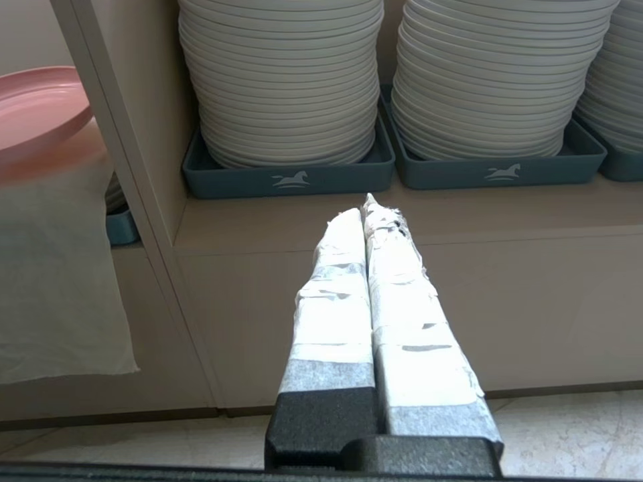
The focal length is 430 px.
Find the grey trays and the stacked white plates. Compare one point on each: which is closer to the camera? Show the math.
Grey trays: pixel (289, 177), depth ≈ 52.2 cm
Stacked white plates: pixel (283, 73), depth ≈ 45.4 cm
Depths: 45.4 < 52.2
Answer: stacked white plates
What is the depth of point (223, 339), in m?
0.59
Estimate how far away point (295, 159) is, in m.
0.52
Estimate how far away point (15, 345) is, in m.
0.53
